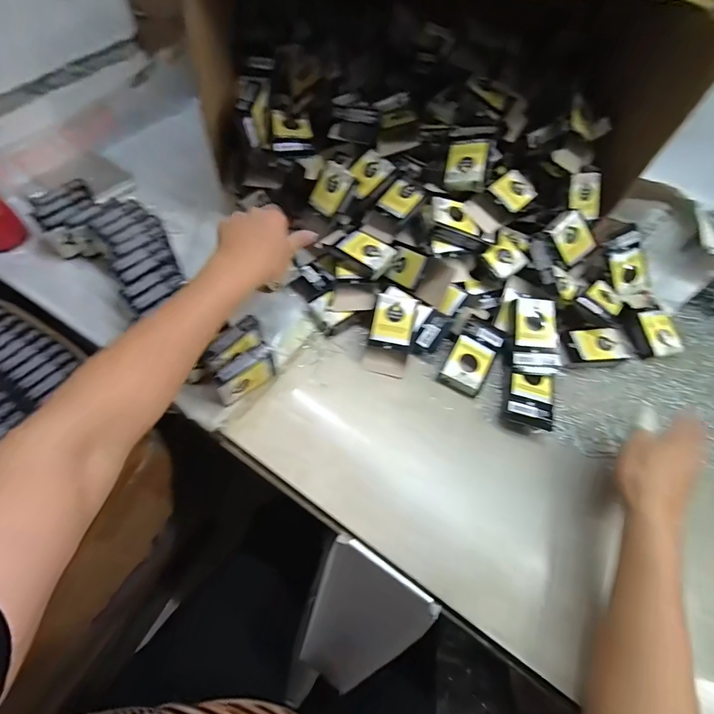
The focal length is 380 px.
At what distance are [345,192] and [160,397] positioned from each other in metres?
0.350

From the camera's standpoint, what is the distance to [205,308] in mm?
353

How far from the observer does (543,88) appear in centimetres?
56.8

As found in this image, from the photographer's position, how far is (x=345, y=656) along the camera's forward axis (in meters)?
0.423

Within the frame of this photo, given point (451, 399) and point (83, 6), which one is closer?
point (451, 399)

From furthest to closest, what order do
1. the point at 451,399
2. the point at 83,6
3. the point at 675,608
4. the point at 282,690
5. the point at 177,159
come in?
the point at 177,159, the point at 83,6, the point at 282,690, the point at 451,399, the point at 675,608

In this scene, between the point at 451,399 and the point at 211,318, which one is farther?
the point at 451,399

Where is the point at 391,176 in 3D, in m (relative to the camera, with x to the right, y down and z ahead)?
(0.047, -0.245, 0.519)

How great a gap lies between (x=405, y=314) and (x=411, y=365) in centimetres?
6.9

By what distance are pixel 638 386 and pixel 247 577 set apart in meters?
0.625

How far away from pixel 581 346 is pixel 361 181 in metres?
0.363

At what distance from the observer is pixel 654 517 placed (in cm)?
34.5

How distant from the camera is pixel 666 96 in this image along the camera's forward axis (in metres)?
0.472

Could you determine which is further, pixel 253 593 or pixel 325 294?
pixel 253 593

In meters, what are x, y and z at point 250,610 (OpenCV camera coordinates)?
(-0.160, 0.382, 0.574)

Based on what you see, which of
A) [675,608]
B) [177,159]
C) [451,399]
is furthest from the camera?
[177,159]

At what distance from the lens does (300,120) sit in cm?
51.5

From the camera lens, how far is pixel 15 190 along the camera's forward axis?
0.569 m

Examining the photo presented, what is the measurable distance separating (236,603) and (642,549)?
0.536m

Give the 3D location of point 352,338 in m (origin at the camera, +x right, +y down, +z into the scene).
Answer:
(-0.006, -0.025, 0.506)

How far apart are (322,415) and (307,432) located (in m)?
0.027

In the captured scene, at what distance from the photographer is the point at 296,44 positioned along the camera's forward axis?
53.1cm

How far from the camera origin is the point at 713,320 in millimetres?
569
